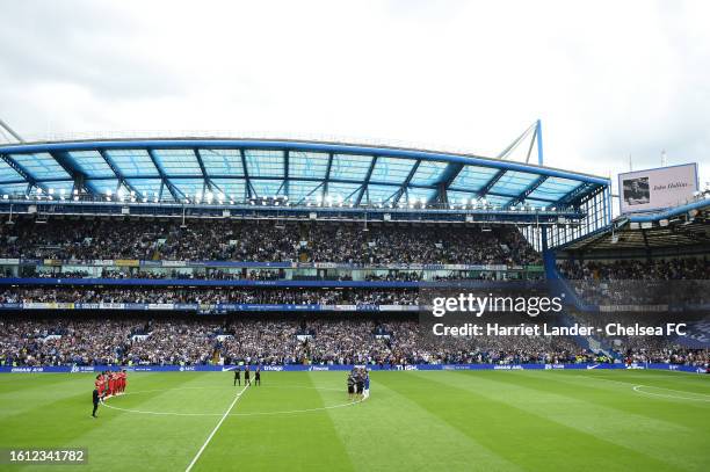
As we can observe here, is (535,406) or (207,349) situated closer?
(535,406)

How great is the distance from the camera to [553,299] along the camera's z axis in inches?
2532

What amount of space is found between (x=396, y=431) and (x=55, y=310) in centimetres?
5231

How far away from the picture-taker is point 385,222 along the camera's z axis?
68.1 metres

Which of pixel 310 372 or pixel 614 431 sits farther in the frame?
pixel 310 372

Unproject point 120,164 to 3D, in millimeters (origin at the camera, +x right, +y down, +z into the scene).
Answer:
(-26370, -8074, 59438)

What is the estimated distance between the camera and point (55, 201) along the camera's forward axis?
191 ft

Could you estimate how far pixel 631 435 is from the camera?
738 inches

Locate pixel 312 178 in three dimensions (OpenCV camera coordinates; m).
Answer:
(-5.10, -6.99, 63.78)

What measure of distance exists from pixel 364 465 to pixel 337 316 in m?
47.3

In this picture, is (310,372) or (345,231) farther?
(345,231)

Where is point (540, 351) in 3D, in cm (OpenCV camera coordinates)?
(1909, 1197, 5462)

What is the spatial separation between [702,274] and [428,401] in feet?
159

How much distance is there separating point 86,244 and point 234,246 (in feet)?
57.1

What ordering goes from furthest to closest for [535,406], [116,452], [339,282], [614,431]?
[339,282] → [535,406] → [614,431] → [116,452]

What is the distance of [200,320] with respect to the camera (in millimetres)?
59906

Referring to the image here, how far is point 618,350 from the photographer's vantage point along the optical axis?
56.6 m

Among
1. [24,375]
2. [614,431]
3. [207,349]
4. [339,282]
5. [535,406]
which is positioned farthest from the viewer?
[339,282]

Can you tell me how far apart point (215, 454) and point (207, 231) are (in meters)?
54.1

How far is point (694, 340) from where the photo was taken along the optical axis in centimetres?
5572

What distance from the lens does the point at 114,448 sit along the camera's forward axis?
649 inches

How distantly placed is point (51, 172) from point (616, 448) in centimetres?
6362

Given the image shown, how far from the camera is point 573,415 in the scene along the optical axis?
22875 millimetres
